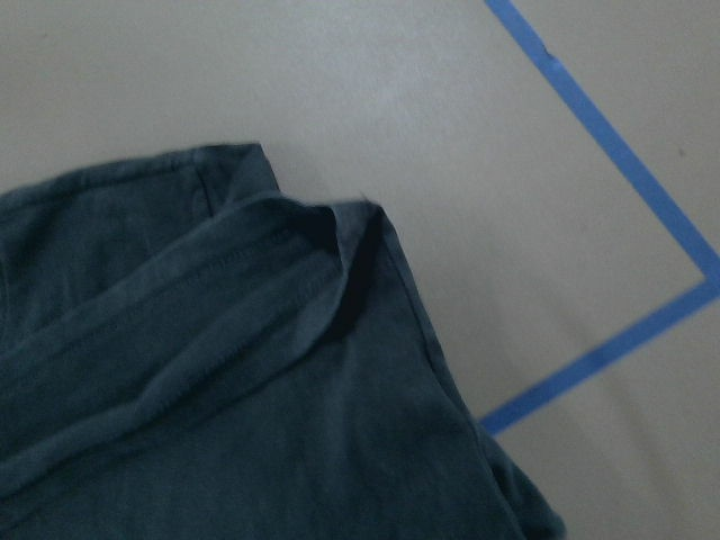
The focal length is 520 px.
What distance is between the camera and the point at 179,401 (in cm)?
25.3

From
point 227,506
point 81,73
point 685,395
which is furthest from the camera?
point 81,73

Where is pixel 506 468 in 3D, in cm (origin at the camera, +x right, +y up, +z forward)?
(6.0, -8.3, 21.6)

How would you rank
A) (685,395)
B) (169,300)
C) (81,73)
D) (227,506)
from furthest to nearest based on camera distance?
1. (81,73)
2. (169,300)
3. (227,506)
4. (685,395)

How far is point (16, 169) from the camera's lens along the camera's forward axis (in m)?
0.298

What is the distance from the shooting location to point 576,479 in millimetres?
224

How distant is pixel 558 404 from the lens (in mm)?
229

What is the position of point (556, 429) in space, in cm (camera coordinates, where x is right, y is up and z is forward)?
(8.5, -7.1, 22.8)

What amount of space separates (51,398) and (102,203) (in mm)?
106

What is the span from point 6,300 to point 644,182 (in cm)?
33.3

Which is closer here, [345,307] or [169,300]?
[345,307]

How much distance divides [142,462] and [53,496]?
54 millimetres

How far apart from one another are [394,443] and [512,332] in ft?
0.239

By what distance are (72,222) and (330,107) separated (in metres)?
0.155

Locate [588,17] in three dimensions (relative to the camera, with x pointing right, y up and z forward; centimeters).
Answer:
(11.0, 12.1, 25.1)

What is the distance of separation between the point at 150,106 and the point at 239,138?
58mm

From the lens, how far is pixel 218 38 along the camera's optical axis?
28.6cm

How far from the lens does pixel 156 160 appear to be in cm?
28.0

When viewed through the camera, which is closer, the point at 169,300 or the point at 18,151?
the point at 169,300

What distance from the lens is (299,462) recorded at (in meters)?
0.238

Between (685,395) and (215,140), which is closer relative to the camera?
(685,395)

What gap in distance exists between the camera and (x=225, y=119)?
0.279m

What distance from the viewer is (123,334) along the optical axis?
26.4 centimetres
